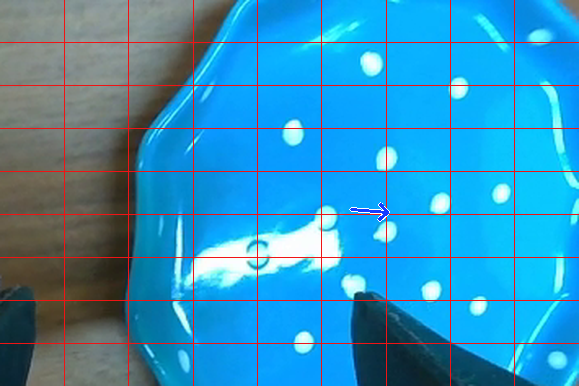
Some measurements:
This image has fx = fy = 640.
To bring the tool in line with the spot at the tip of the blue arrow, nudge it right.
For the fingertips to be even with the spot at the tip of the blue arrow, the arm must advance 2.5 inches.
